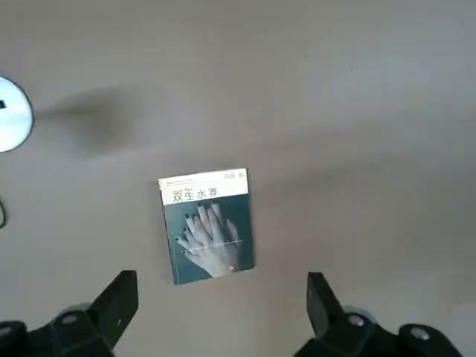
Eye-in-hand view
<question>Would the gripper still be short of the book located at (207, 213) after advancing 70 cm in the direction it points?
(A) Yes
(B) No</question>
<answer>B</answer>
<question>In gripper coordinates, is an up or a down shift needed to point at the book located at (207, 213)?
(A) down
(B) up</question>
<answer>A</answer>
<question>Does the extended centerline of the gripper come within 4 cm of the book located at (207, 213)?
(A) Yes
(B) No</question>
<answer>B</answer>
